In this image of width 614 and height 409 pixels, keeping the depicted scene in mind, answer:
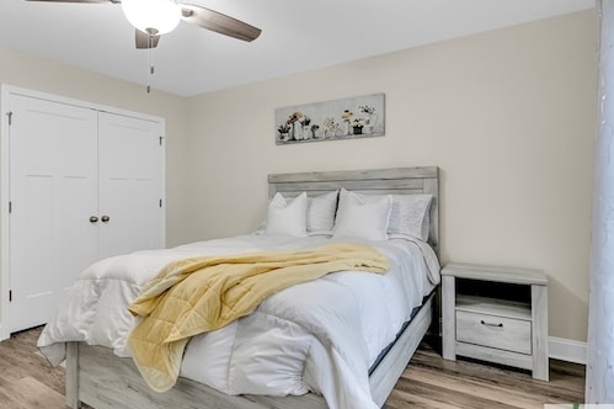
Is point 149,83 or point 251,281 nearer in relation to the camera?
point 251,281

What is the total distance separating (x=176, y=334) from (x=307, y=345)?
1.65ft

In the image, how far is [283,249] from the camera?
2405 millimetres

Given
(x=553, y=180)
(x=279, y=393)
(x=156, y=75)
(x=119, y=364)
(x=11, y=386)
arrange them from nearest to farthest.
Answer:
1. (x=279, y=393)
2. (x=119, y=364)
3. (x=11, y=386)
4. (x=553, y=180)
5. (x=156, y=75)

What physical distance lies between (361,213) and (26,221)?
2822 mm

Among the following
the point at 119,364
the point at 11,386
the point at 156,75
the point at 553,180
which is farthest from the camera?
the point at 156,75

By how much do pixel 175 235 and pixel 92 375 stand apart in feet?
8.71

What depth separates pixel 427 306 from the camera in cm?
271

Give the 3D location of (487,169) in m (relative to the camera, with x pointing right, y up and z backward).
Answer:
(1.36, 0.27, -2.88)

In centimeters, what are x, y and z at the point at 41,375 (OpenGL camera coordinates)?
(-171, -109, -223)

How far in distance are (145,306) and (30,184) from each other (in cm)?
231

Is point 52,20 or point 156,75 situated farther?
point 156,75

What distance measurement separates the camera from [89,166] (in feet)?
11.1

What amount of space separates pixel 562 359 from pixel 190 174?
3952mm

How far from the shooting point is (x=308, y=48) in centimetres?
306

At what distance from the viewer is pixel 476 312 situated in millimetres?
2539

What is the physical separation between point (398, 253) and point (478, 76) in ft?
5.20

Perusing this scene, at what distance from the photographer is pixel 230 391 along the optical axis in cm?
134

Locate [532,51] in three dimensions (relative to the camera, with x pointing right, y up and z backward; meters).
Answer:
(1.60, 1.10, -2.72)

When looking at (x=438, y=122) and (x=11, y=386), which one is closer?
(x=11, y=386)

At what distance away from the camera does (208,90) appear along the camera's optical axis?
4.18 m

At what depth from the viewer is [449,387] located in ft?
7.34

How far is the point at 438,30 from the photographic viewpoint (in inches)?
111
